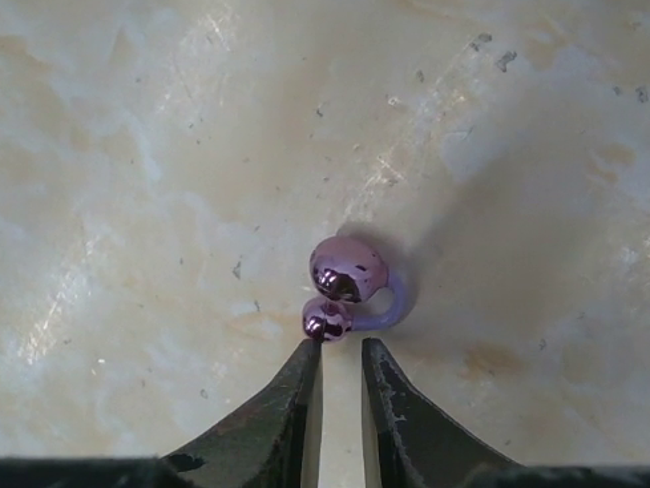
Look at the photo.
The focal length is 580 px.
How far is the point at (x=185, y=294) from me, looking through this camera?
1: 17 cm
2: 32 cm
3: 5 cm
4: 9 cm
1
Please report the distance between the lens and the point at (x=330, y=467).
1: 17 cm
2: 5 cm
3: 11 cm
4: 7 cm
1
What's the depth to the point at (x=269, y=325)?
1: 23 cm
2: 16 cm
2
